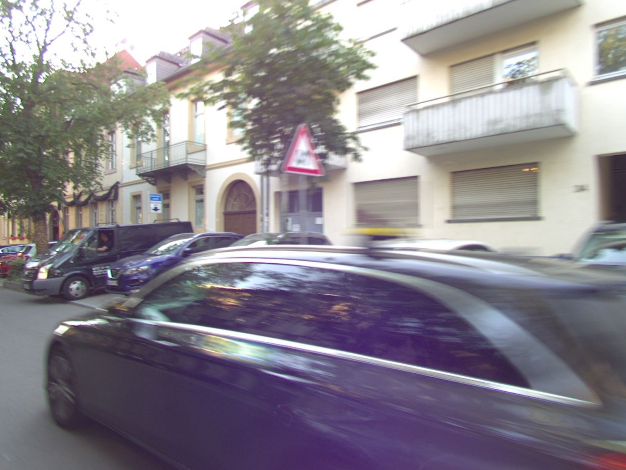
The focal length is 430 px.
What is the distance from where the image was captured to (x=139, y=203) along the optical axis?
73.7 feet

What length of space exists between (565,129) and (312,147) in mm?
6038

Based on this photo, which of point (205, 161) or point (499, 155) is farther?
point (205, 161)

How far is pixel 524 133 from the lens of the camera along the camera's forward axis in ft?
30.4

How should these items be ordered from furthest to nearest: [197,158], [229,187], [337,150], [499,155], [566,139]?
[197,158] > [229,187] > [499,155] > [566,139] > [337,150]

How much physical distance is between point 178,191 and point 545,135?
50.7 ft

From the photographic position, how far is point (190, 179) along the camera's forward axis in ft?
63.1

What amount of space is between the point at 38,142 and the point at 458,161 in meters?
13.6

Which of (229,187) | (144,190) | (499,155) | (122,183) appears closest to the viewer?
(499,155)

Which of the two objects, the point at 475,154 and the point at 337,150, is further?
the point at 475,154

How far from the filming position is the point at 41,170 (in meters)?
15.6

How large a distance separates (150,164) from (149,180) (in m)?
1.73

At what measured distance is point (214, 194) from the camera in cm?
1798

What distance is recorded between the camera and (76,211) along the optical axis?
28.3 m

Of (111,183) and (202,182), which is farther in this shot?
(111,183)

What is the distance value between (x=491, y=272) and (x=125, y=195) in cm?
2461

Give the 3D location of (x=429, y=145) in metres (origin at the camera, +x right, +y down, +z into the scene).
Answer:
(2.81, -2.10, 10.41)

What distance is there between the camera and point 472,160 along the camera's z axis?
36.0 feet

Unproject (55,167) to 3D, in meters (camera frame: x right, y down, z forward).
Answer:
(-9.08, -2.33, 14.83)

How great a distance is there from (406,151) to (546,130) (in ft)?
10.1

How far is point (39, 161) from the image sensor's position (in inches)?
573

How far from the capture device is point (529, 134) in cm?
933

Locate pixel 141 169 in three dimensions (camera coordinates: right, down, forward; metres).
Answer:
(-8.98, -3.32, 22.13)
